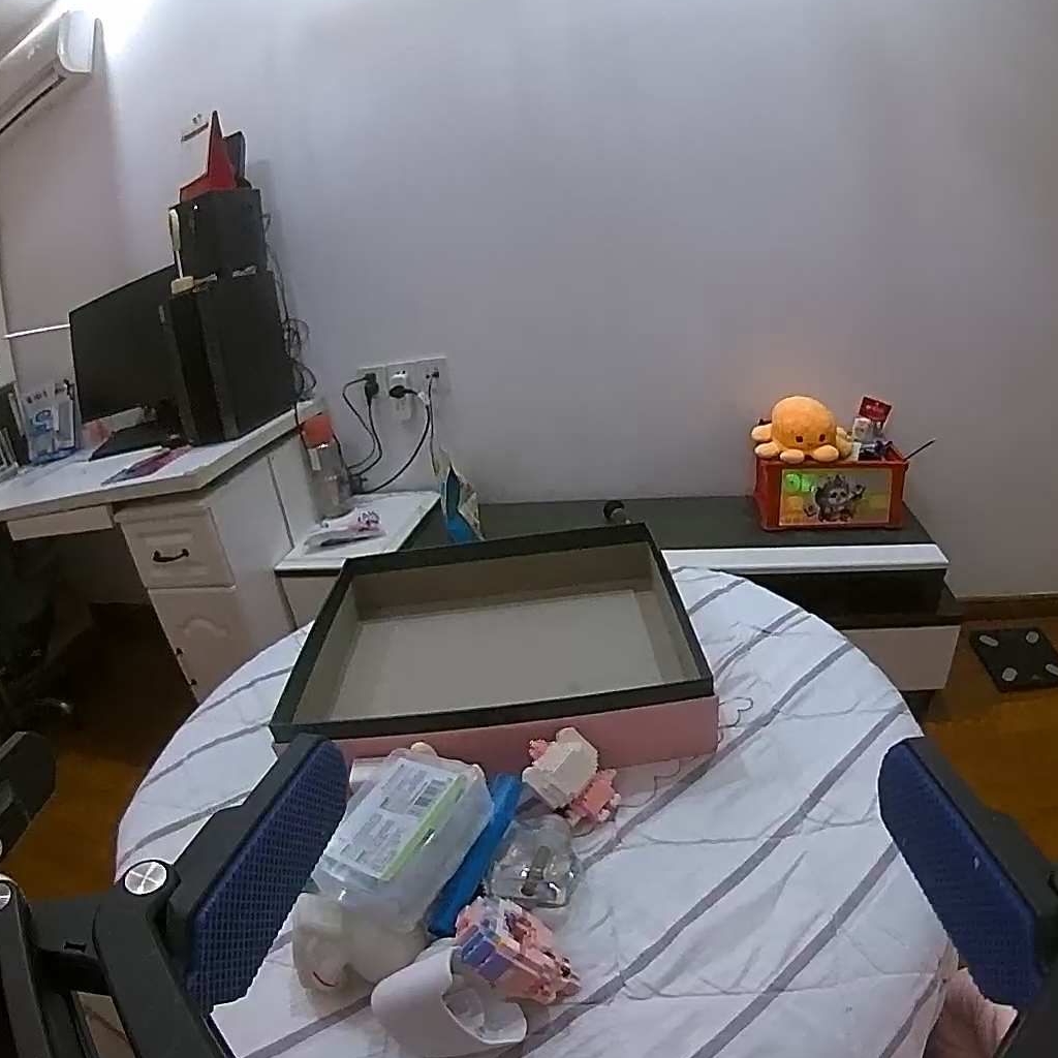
Q: the plush octopus seen at 802,425, width
(Unit: meters)
A: 0.14
Q: Compare the plush octopus seen at 802,425 with the label seen at 405,808: which one is closer to the camera?
A: label
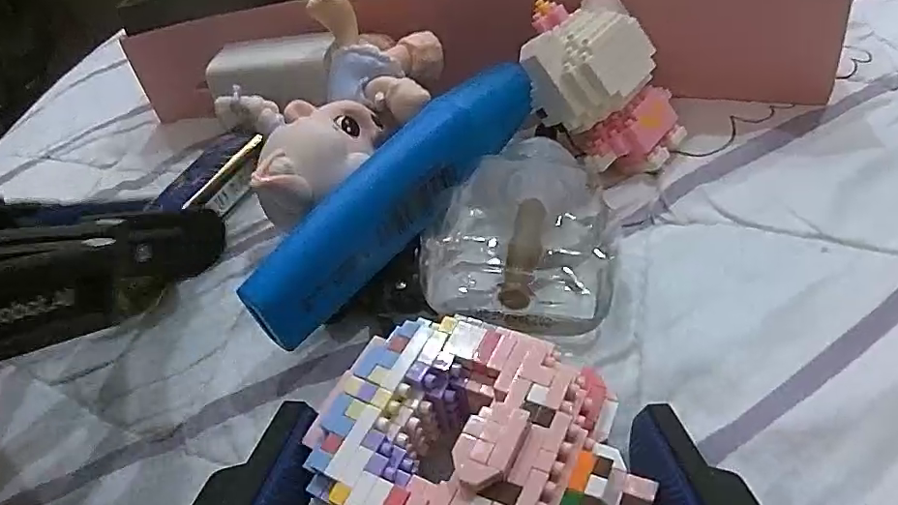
Q: the blue tube seen at 389,201, width
(Unit: meters)
A: 0.02
